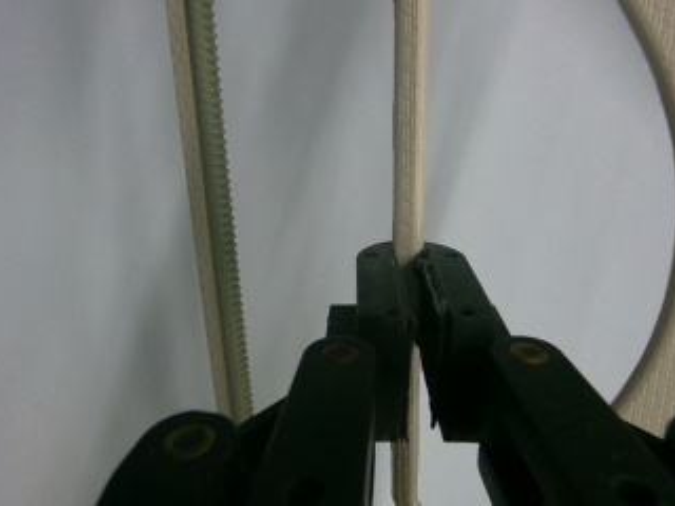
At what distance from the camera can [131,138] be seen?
160 mm

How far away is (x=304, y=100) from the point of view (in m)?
0.189

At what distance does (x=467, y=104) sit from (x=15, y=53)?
0.614 feet

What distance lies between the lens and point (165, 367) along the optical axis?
0.172m

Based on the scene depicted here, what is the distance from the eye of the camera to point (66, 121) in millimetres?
150

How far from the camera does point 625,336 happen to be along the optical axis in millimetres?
338

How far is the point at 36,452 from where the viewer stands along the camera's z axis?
6.10 inches

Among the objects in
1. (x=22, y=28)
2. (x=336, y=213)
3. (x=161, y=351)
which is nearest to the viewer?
(x=22, y=28)

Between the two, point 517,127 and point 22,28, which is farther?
point 517,127

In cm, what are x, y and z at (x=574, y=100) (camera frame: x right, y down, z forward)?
(14.8, -9.5, 27.5)

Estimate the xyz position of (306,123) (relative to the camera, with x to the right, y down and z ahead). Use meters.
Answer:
(-0.012, -0.054, 0.191)

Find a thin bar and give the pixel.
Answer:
[406, 159]

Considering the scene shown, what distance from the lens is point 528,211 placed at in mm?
263

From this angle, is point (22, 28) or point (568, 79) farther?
point (568, 79)

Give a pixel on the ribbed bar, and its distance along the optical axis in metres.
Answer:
(207, 190), 0.094 metres

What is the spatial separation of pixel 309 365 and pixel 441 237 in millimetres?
176

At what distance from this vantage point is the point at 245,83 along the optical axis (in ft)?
0.580

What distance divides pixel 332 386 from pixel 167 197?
4.96 inches
